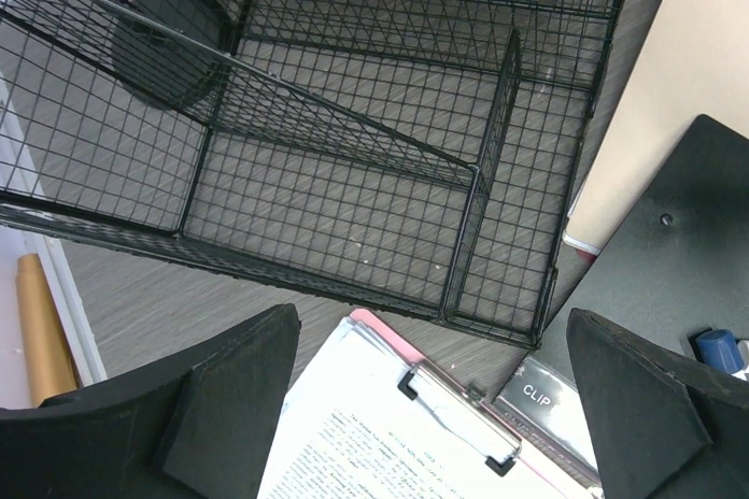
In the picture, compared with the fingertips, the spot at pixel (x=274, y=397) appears lower.
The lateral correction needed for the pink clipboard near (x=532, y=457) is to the right.
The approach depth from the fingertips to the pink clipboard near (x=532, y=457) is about 0.7 inches.
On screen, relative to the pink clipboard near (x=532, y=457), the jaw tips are higher.
